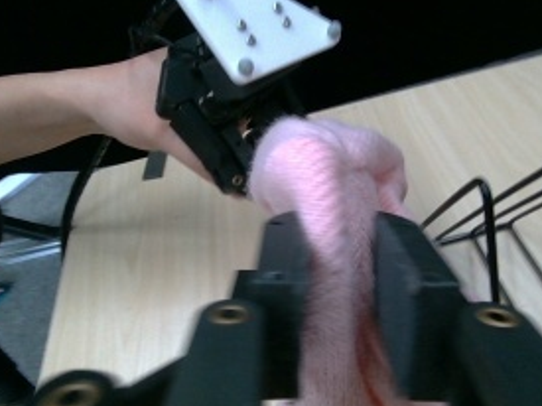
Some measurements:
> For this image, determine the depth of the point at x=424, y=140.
The depth is 41.1 cm.
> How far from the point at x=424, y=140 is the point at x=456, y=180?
Close to 6.0 cm.
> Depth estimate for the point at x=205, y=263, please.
Its depth is about 37.1 cm.
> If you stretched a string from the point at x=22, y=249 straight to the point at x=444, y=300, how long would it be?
Roughly 157.1 cm in a straight line.
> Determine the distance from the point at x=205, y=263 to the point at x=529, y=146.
Roughly 31.0 cm in a straight line.
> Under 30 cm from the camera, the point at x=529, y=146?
nope
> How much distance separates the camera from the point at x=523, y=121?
40.2 cm from the camera.
